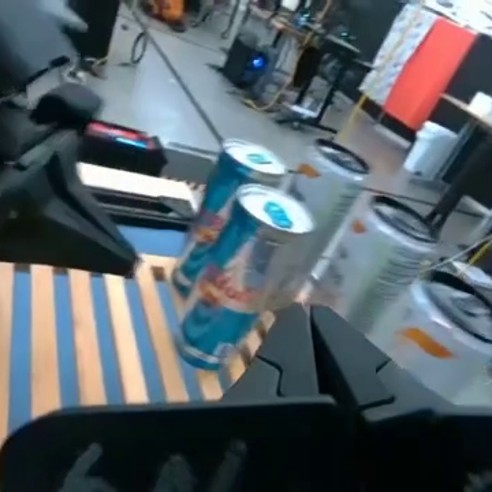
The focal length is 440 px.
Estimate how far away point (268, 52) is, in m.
4.630
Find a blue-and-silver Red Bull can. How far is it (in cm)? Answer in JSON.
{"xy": [253, 268], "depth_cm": 29.0}
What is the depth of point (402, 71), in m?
5.093
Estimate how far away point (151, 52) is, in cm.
438.3
